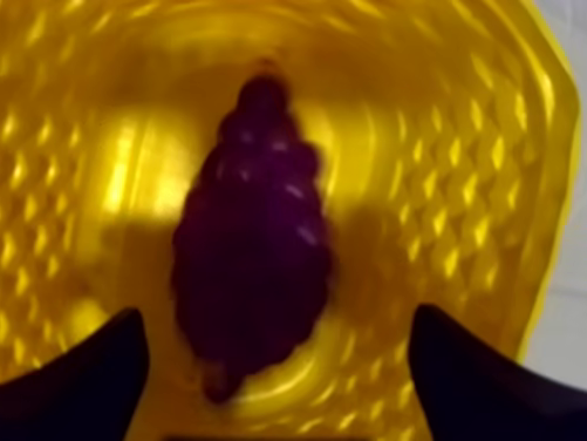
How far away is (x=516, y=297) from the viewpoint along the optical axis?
0.467 ft

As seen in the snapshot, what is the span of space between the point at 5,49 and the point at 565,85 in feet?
0.566

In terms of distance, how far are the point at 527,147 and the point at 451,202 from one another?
0.138ft

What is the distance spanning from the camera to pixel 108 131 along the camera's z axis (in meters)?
0.184

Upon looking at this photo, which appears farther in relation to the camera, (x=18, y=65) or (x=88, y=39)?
(x=88, y=39)

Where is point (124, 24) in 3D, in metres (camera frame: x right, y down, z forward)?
(-0.067, -0.078, 0.161)

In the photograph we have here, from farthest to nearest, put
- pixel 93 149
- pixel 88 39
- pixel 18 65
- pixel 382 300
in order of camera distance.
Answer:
pixel 382 300 → pixel 93 149 → pixel 88 39 → pixel 18 65

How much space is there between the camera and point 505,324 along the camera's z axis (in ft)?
0.472

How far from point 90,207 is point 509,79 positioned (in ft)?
0.583

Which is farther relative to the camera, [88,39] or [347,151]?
[347,151]

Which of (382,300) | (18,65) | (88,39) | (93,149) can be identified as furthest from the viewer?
(382,300)

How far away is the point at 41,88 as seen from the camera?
12.9 cm

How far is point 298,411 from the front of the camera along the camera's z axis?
0.219 m

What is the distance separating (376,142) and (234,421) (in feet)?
0.516

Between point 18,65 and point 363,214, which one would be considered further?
point 363,214

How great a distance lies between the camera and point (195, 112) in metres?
0.197

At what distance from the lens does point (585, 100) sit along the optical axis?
0.802ft

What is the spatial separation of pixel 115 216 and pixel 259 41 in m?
0.103

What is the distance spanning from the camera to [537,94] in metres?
0.137

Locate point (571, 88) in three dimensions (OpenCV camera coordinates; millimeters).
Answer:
(90, -43, 124)

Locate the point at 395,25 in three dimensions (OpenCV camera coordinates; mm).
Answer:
(40, -77, 165)

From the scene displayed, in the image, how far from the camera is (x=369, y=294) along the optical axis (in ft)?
0.699

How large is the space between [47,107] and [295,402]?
178 millimetres
